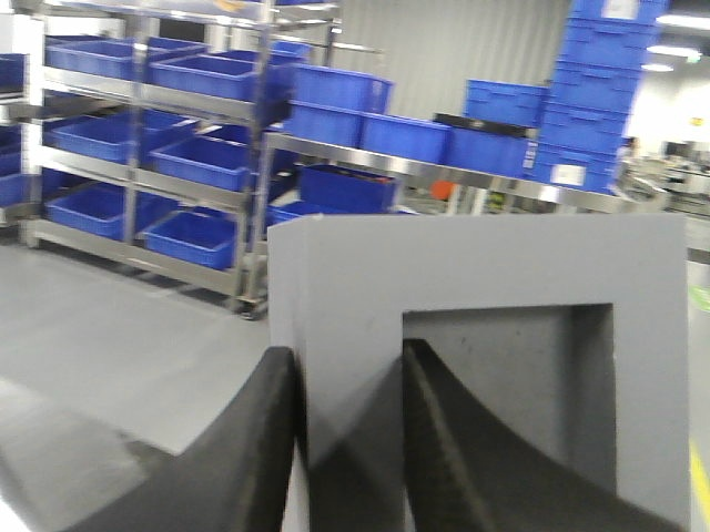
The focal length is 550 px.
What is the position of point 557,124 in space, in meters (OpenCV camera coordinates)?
(0.822, -0.465, 2.126)

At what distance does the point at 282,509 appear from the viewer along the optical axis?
100 millimetres

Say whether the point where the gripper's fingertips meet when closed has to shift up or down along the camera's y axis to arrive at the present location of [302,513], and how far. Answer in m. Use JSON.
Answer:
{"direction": "down", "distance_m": 0.030}

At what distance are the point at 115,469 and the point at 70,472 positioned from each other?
1.25 inches

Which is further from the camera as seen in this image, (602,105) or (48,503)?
(602,105)

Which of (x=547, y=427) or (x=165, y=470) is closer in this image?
(x=165, y=470)

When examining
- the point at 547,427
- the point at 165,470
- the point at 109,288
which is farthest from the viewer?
the point at 109,288

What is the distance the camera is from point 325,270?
112mm

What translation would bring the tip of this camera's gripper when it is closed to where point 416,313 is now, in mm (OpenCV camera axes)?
(17, -13, 13)

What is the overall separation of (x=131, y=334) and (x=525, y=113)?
1847 mm

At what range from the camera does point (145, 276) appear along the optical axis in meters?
2.959

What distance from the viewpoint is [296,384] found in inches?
4.46

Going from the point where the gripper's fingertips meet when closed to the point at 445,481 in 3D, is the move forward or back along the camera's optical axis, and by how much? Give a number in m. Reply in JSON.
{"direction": "back", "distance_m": 0.038}

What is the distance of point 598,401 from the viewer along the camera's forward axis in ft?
0.453

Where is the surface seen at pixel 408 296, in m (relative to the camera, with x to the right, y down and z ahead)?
(0.014, 0.011, 0.116)

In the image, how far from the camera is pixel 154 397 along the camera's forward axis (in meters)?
1.887

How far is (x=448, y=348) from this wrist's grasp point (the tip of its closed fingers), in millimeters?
34

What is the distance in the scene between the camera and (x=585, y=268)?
13.2 centimetres

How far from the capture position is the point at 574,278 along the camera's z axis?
132 millimetres

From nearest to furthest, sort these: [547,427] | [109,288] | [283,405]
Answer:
[283,405], [547,427], [109,288]

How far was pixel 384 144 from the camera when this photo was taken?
232.2 cm

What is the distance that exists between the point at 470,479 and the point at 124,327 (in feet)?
8.174

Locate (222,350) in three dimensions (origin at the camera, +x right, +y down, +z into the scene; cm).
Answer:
(-50.5, 44.1, 228.7)

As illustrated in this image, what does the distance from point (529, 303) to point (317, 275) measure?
0.052m

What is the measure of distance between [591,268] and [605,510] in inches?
3.13

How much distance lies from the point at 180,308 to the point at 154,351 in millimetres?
459
